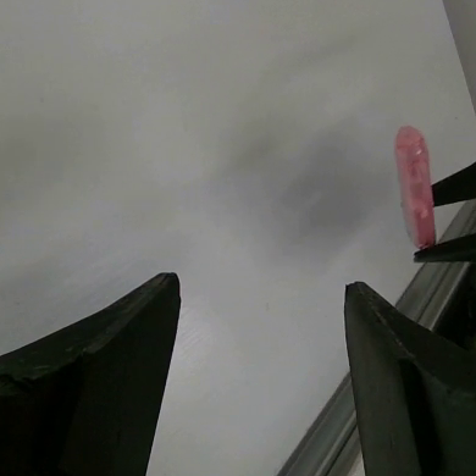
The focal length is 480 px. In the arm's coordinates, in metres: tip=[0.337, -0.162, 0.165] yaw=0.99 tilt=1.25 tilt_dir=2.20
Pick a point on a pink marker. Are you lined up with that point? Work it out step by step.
Pink marker: at (413, 156)
Going straight down, the gripper lands at: (57, 305)
Offset right in the image ≈ 0.077 m
Offset up in the image ≈ 0.063 m
Image right, in the arm's axes = (cos(yaw), sin(yaw)) = (cos(0.99), sin(0.99)) = (0.549, 0.836)
Image up, in the arm's axes = (-sin(yaw), cos(yaw)) = (-0.836, 0.549)
Move = offset right × image right + offset up × image up = 0.077 × (0.549, 0.836) + 0.063 × (-0.836, 0.549) = (-0.010, 0.099) m
New position = tip + move = (0.337, -0.162) + (-0.010, 0.099) = (0.327, -0.063) m
Length of the move = √((-0.010)² + 0.099²) = 0.100 m
Lined up (within 0.02 m)? 0.100 ≥ 0.02, so no
